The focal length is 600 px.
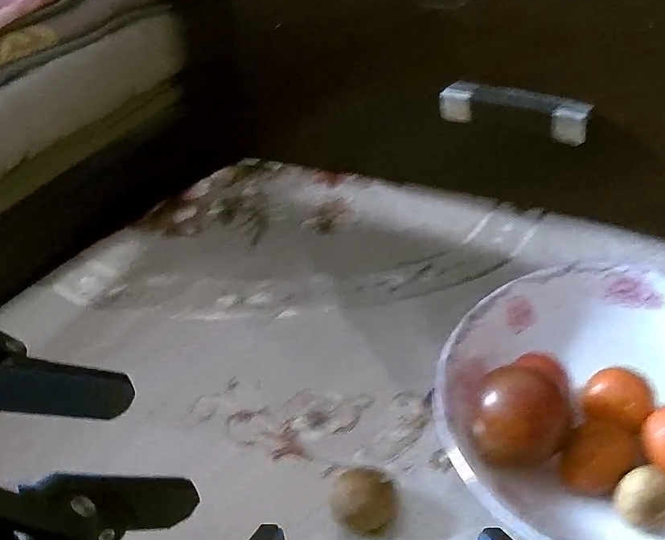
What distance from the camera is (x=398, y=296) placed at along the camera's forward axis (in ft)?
1.158

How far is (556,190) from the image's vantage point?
1.201ft

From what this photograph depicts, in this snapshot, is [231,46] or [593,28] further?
[231,46]

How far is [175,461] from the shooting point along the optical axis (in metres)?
0.276

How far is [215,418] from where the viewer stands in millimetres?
295

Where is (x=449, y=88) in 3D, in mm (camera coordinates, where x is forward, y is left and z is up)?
(362, -71, 117)

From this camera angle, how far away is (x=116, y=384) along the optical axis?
0.193 metres

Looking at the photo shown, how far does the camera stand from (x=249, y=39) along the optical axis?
0.442 m

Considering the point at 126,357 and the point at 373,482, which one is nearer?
the point at 373,482

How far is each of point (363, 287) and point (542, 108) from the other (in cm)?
15.4

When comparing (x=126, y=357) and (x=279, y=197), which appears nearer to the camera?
(x=126, y=357)

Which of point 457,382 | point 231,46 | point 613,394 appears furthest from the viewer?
point 231,46

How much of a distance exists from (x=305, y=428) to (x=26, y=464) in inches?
6.22

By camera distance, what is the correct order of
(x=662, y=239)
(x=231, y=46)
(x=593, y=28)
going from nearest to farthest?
1. (x=593, y=28)
2. (x=662, y=239)
3. (x=231, y=46)

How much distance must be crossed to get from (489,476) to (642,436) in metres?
0.068

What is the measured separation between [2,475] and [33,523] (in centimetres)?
20.5

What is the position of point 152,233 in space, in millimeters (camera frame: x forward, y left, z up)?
(448, 139, 32)

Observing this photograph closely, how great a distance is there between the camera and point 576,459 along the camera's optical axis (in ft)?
0.693

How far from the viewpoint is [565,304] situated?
29.6cm

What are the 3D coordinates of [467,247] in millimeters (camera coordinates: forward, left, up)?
(375, -85, 15)

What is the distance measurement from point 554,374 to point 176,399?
195 mm

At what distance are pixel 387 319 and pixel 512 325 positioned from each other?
0.254 ft

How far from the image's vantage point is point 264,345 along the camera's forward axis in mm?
334
